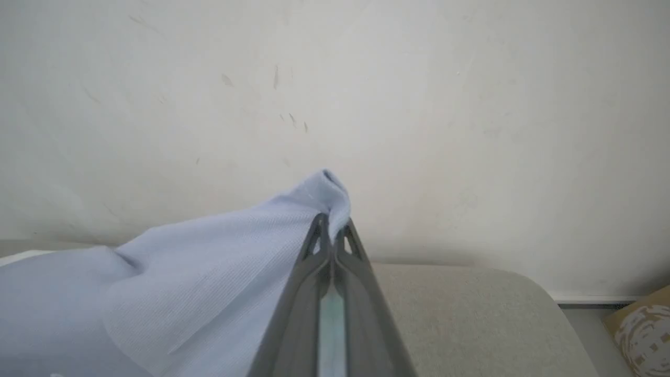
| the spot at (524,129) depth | 35.5 cm. |
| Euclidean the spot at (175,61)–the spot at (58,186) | 37.9 cm. |
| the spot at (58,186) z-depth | 44.7 cm. |
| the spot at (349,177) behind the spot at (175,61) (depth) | 12.7 cm. |
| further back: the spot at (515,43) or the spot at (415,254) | The spot at (415,254). |
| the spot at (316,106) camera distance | 33.2 cm. |
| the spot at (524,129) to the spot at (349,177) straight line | 25.7 cm. |
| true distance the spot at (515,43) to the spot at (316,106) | 23.4 cm. |
